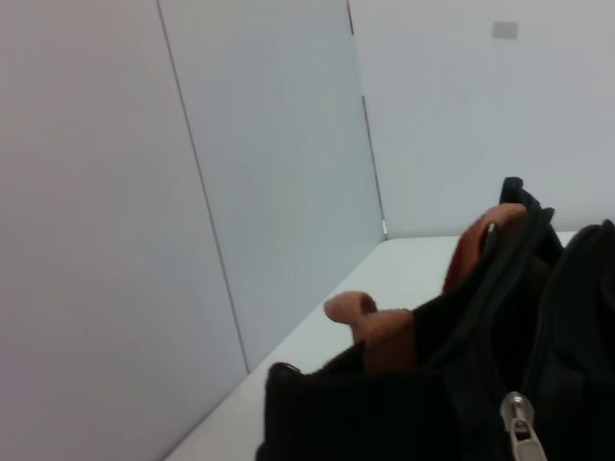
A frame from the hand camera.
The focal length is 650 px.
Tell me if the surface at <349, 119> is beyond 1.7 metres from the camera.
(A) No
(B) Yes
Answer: A
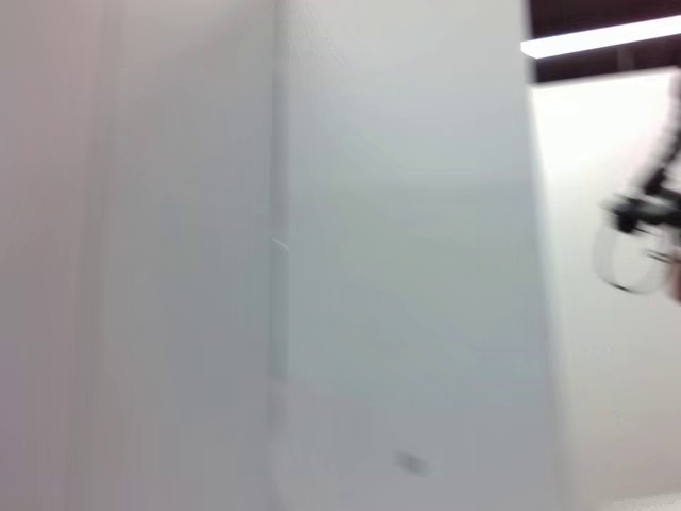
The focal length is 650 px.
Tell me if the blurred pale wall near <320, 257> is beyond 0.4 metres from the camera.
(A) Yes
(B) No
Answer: A
